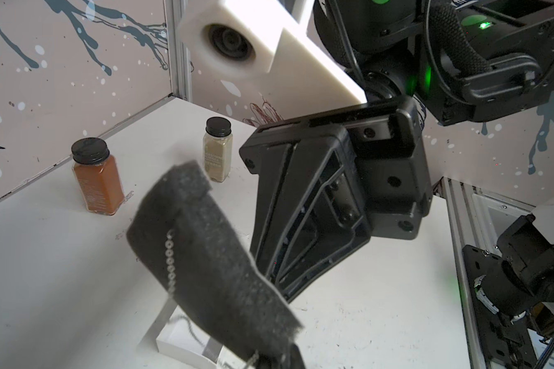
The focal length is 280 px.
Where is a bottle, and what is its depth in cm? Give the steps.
Position in the image: (96, 175)
Opposite edges: (87, 137), (106, 214)
Size in pixels = sqrt((106 - 87)^2 + (214 - 137)^2) = 79 px
Actual size ≈ 11.1 cm
Distance = focal length * actual size / size in pixels = 280 * 11.1 / 79 = 39.3 cm
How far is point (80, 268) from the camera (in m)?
0.368
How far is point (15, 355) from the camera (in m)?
0.292
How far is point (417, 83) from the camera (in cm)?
20.4
